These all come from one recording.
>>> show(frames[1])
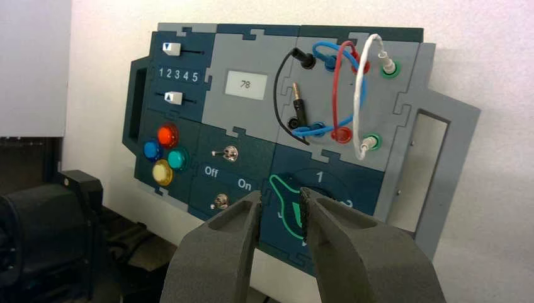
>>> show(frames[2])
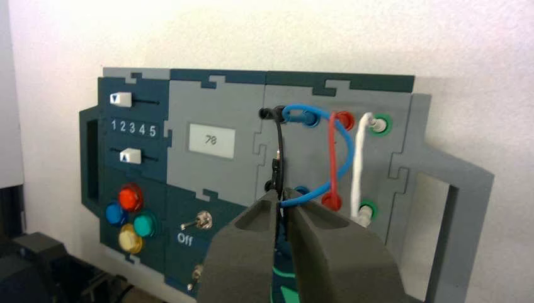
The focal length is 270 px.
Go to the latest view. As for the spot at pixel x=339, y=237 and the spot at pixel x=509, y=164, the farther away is the spot at pixel x=509, y=164.
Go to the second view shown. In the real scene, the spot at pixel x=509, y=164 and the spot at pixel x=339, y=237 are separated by 0.211 metres, point to point.
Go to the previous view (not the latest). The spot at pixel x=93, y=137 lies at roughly 0.576 metres from the camera.
